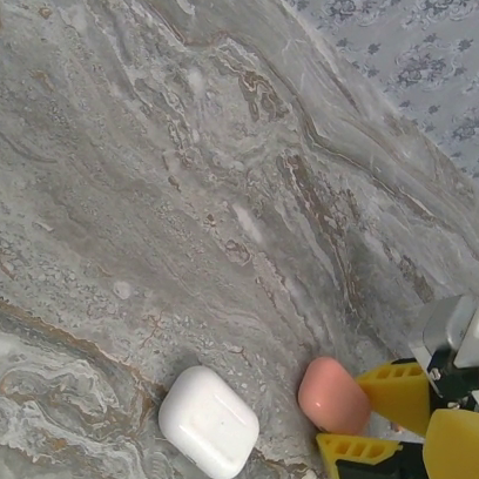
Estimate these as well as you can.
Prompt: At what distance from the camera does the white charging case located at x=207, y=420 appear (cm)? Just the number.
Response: 24.2

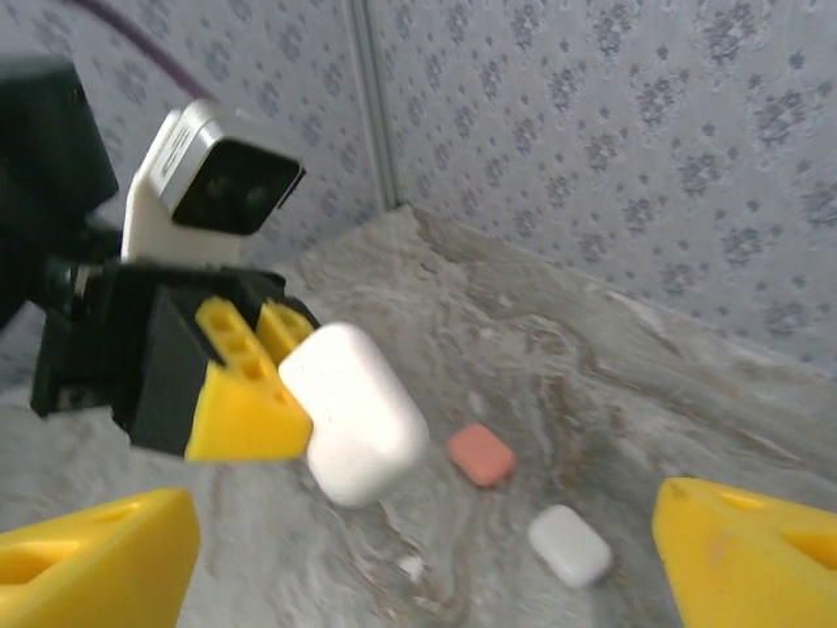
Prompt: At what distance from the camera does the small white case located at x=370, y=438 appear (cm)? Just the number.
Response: 15.9

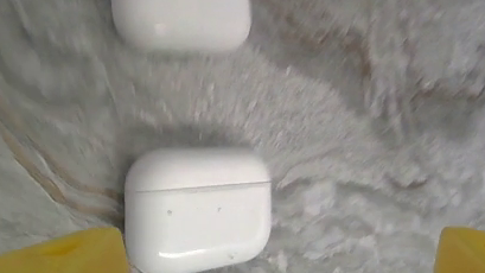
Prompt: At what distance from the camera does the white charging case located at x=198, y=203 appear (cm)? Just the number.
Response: 16.3

